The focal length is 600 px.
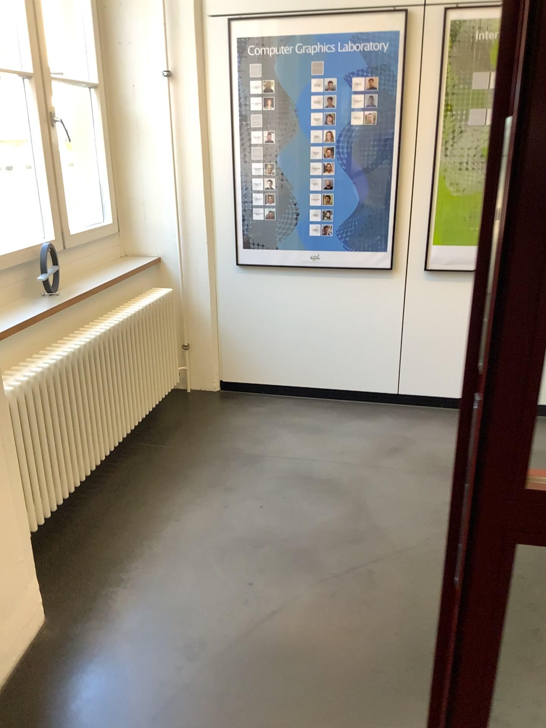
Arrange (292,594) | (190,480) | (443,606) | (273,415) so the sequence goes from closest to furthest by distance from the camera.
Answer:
(443,606) → (292,594) → (190,480) → (273,415)

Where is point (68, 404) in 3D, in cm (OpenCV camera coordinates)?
(-84, 20, 248)

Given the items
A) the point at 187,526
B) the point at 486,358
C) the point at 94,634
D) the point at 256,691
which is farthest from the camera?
the point at 187,526

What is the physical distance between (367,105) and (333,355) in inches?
56.0

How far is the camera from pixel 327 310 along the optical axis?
3611 millimetres

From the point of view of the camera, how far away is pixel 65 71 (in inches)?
119

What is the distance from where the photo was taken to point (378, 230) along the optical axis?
11.1 ft

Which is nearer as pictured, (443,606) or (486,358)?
(486,358)

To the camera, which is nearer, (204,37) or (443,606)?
(443,606)

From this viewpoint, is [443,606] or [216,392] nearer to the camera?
[443,606]

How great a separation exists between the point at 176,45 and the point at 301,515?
2.51m

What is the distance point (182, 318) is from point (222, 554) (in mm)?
1769

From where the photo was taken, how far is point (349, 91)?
3160mm

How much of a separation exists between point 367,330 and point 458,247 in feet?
2.28

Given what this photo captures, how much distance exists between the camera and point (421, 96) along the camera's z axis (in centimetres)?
312

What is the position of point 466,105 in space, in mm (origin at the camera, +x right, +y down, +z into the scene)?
(985, -1270, 3062)

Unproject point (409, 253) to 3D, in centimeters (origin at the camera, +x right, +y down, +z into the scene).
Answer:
(77, -58, 339)

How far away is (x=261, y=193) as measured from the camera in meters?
3.44

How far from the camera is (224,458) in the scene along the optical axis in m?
3.12

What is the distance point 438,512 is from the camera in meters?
2.68

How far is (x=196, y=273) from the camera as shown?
3.69 m

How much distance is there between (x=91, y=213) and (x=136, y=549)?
6.11ft

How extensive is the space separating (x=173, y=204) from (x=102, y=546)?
201cm
